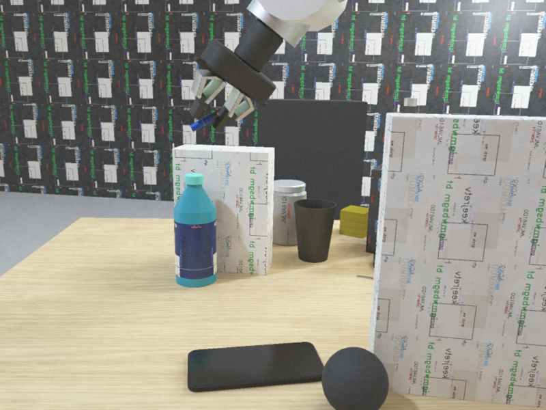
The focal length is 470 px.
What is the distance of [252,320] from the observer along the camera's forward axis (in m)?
0.661

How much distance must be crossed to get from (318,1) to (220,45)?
0.449 ft

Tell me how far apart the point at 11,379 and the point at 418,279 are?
45.3 cm

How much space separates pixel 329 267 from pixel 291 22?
17.39 inches

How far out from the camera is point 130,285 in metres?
0.764

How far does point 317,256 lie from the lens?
87.7 centimetres

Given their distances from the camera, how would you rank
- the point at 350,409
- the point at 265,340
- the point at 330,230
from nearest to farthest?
the point at 350,409 < the point at 265,340 < the point at 330,230

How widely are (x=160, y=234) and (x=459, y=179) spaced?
728 millimetres

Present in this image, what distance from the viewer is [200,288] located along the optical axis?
76.0 cm

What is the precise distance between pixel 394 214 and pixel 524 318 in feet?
0.554

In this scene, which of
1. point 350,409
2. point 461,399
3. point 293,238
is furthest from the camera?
point 293,238

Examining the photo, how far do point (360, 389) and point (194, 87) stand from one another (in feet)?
1.428

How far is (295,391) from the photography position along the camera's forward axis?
507mm

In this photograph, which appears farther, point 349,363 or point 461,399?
point 461,399

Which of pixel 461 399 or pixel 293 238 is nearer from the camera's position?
pixel 461 399

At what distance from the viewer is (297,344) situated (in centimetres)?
58.4

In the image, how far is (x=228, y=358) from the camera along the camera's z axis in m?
0.552

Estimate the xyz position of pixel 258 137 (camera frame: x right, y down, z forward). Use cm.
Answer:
(-6.2, -28.3, 197.3)

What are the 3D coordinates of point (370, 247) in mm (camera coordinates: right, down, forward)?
(196, 84, 937)

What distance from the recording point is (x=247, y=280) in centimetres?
79.5

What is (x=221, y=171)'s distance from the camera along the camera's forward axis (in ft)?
2.576

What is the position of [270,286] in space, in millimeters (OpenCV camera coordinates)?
(-4, 135, 773)
